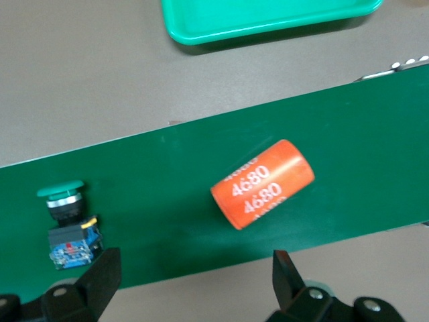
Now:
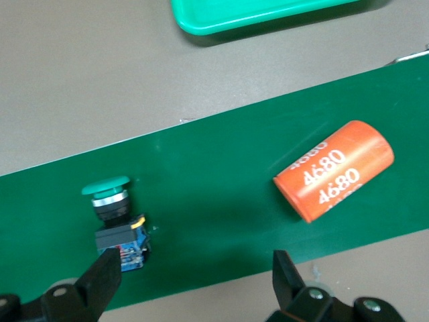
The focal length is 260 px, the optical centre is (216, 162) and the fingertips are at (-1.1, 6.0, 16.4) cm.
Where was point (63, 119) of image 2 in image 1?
[58, 117]
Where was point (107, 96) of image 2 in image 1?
[100, 97]
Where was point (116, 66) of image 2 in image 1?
[110, 69]
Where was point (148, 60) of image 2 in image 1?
[140, 65]
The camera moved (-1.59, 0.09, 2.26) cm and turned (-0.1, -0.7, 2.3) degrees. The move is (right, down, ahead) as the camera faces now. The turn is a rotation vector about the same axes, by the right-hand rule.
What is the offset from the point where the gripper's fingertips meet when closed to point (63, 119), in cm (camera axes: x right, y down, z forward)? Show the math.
Same point in image 1: (58, 117)
Lens distortion: small
With the camera's turn undone = (58, 117) rotated by (0.1, 0.7, -2.3) degrees = (61, 123)
Disparity in y = 123 − 119 = 4 px, too small to triangulate
Depth ≈ 30.8 cm
Right of the camera ≈ -18.3 cm
Down from the camera ≈ -5.1 cm
From the fingertips = (right, down, depth) − fingertips = (-18.3, -5.1, 30.8) − (-1.1, 6.0, 16.4) = (-17.2, -11.1, 14.4) cm
Between the fingers? no
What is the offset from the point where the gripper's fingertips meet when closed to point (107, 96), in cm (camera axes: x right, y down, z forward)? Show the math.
Same point in image 1: (100, 97)
Lens distortion: small
With the camera's turn undone = (100, 97) rotated by (0.1, 0.7, -2.3) degrees = (101, 101)
Disparity in x = 101 − 107 = -6 px, too small to triangulate
Depth ≈ 30.5 cm
Right of the camera = (x − centre x) × depth / focal length = (107 − 216) × 30.5 / 260 = -12.8 cm
Down from the camera = (y − centre y) × depth / focal length = (96 − 162) × 30.5 / 260 = -7.7 cm
From the fingertips = (right, down, depth) − fingertips = (-12.8, -7.7, 30.5) − (-1.1, 6.0, 16.4) = (-11.7, -13.7, 14.1) cm
Between the fingers? no
